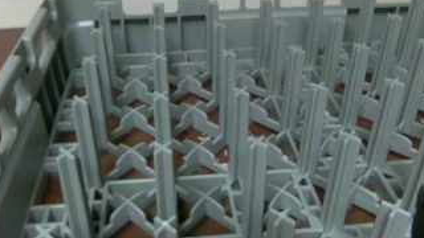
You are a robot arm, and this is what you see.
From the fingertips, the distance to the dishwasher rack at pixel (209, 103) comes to 12 inches.
